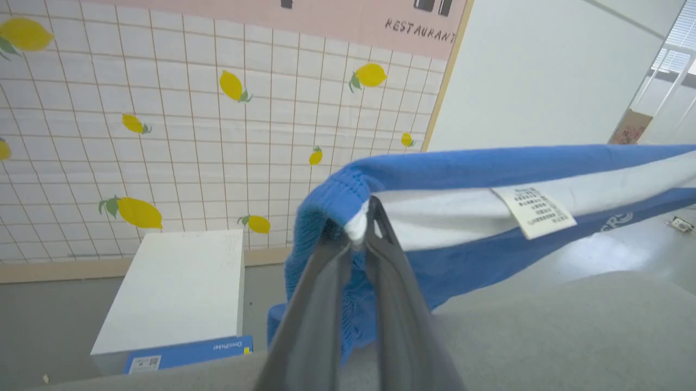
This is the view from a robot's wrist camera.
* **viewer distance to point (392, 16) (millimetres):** 526
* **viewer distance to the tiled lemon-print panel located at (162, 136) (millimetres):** 514
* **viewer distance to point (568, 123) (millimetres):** 1065
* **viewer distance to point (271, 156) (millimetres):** 600
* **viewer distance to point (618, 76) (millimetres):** 1006
